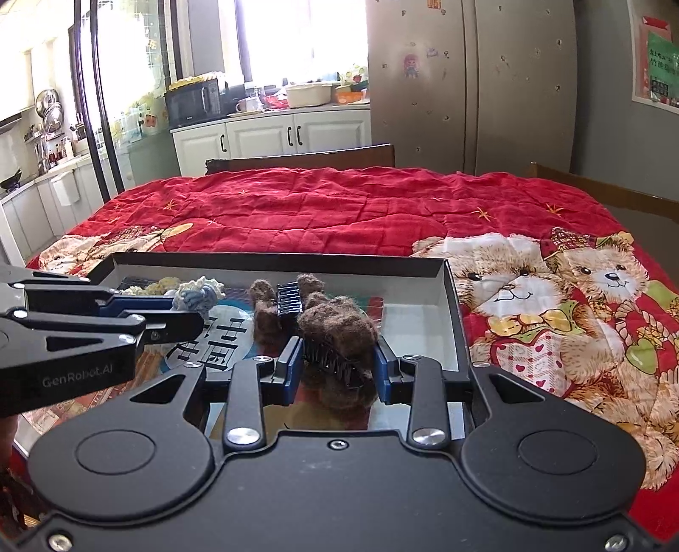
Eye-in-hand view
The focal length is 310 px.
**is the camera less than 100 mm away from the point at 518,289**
no

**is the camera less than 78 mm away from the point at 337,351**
no

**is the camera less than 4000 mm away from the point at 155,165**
yes

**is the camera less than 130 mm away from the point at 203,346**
no

